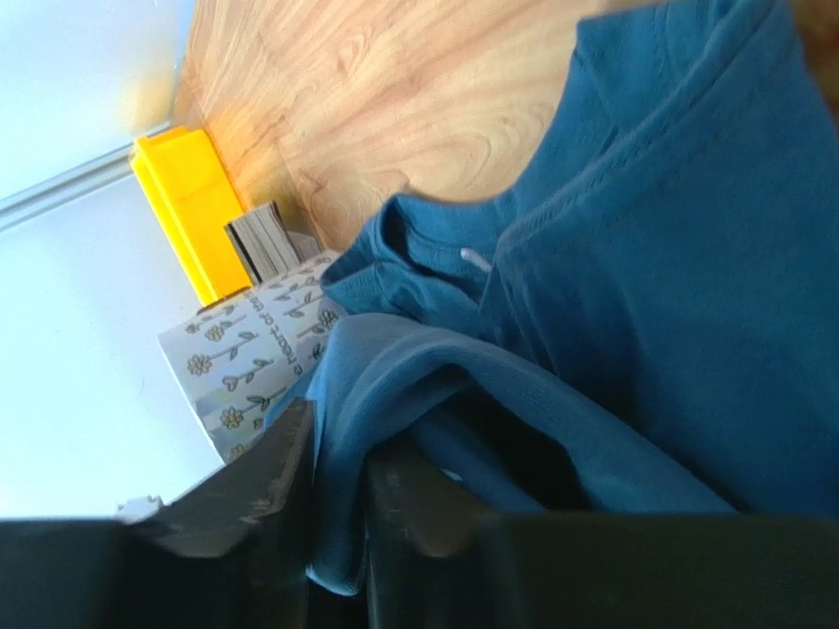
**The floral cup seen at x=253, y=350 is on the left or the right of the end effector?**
left

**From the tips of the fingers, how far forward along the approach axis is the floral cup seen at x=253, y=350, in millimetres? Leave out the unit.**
115

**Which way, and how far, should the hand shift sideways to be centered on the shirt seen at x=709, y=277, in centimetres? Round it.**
right by 7

